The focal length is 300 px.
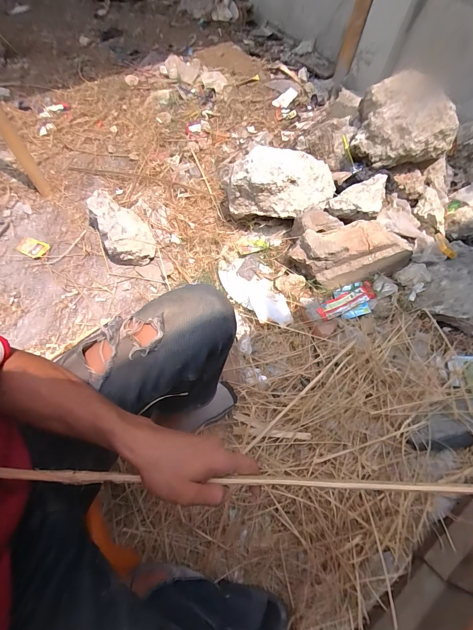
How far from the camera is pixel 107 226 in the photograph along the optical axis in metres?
1.000

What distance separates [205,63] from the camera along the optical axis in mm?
1608

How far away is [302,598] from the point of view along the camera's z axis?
23.91 inches

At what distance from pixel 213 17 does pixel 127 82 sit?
2.437 ft

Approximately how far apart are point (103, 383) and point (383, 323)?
0.823m

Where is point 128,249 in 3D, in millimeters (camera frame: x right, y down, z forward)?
(-358, -218, 996)

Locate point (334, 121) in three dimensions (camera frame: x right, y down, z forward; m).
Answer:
(0.392, -0.771, 1.205)

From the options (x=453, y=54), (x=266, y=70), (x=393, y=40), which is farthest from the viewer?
(x=266, y=70)

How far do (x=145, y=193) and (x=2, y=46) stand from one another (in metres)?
1.117

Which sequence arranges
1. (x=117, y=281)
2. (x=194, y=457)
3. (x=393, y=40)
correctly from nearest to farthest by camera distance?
(x=194, y=457), (x=117, y=281), (x=393, y=40)

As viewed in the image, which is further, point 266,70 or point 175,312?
point 266,70

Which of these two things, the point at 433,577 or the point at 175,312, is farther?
the point at 433,577

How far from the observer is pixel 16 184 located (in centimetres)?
113.0

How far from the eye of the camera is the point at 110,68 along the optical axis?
1.478m

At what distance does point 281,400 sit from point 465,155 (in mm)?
1189

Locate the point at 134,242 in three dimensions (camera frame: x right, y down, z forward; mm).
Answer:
(-339, -241, 1005)

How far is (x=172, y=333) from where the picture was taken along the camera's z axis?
0.382 meters

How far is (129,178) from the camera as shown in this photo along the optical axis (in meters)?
1.202

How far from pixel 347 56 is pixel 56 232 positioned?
4.995 ft

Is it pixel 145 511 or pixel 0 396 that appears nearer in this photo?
pixel 0 396

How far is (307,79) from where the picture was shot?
1511 mm

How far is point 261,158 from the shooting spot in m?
0.979

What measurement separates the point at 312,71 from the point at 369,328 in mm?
1405
